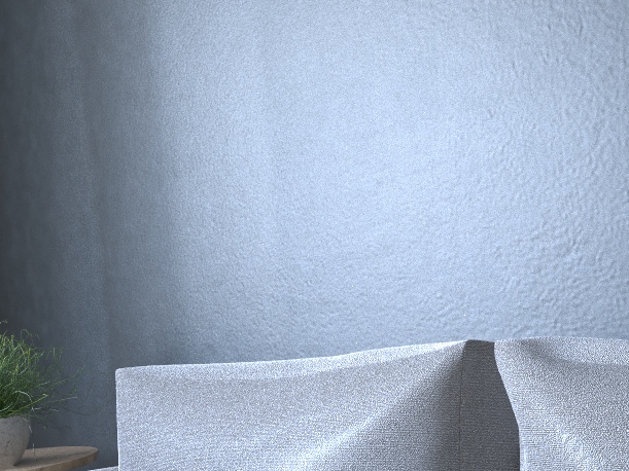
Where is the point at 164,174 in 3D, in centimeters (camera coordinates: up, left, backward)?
(14, 34, -216)

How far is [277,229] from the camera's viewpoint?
6.11ft

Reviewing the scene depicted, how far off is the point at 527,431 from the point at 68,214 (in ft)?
5.83

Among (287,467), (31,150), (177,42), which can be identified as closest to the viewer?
(287,467)

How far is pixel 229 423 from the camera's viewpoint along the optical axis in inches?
54.9

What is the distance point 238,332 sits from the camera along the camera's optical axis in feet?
6.43

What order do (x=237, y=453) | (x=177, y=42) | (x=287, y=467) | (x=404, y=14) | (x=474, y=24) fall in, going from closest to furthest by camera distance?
(x=287, y=467) < (x=237, y=453) < (x=474, y=24) < (x=404, y=14) < (x=177, y=42)

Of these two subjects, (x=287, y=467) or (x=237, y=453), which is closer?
(x=287, y=467)

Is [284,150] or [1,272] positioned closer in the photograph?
[284,150]

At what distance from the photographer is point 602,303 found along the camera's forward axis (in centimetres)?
131

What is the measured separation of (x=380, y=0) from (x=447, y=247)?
0.46m

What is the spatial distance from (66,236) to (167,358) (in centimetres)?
55

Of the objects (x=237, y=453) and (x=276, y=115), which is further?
(x=276, y=115)

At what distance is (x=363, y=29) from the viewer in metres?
1.68

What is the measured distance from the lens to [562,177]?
53.8 inches

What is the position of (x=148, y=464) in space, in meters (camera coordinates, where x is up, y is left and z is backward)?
(-0.37, 0.27, -1.50)

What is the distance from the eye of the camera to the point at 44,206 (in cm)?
260

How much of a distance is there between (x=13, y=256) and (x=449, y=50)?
5.49 feet

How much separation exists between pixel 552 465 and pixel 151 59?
1551 millimetres

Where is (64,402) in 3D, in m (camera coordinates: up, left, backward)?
(-0.46, 0.68, -2.53)

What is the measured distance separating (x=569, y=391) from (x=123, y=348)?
1546 mm

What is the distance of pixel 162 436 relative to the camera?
1498 millimetres

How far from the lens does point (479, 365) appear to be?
3.71 ft
